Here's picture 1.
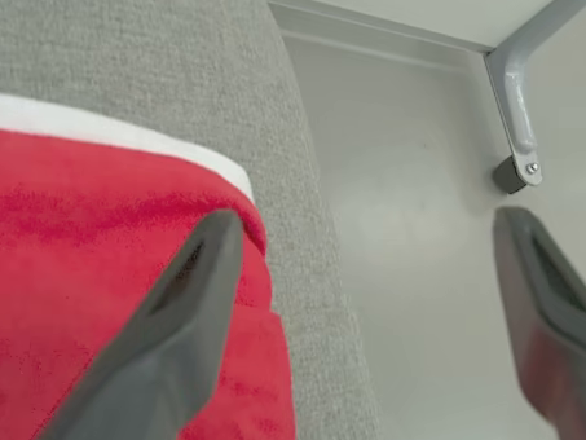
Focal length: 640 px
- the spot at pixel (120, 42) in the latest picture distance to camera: 0.232m
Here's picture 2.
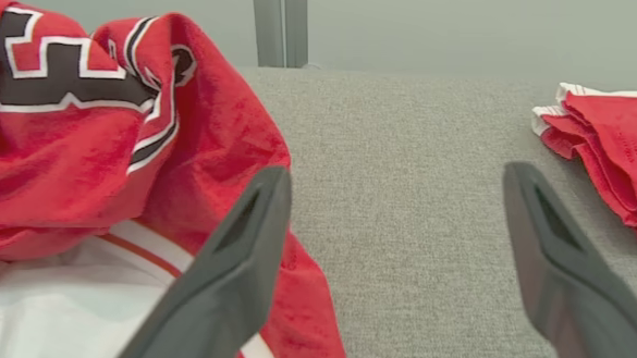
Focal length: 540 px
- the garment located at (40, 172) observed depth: 0.218m
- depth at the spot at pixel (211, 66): 0.212m
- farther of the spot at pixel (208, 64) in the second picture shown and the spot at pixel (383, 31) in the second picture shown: the spot at pixel (383, 31) in the second picture shown
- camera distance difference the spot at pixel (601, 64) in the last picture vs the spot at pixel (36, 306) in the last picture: 0.511m
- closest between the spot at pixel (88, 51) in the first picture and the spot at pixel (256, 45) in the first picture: the spot at pixel (88, 51) in the first picture
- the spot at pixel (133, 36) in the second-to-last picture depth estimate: 0.236m
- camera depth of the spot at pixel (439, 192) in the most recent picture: 0.318m
